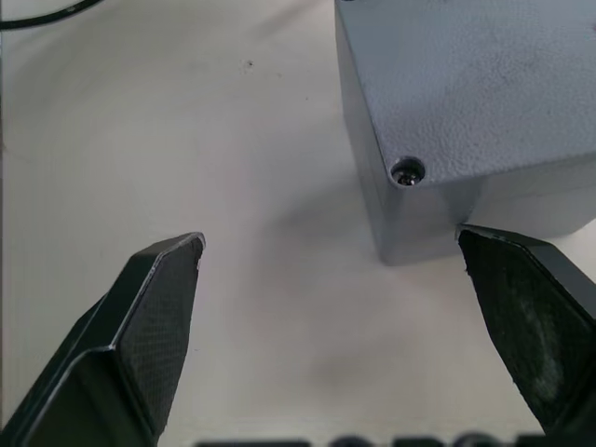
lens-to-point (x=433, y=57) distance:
9.7 cm
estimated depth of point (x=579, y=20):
9.4 cm
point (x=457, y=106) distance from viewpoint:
9.0 cm
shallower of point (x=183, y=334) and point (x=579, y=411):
Point (x=579, y=411)
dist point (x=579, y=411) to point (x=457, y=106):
6.7 cm
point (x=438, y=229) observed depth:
10.8 cm
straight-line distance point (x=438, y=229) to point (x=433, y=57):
4.8 cm
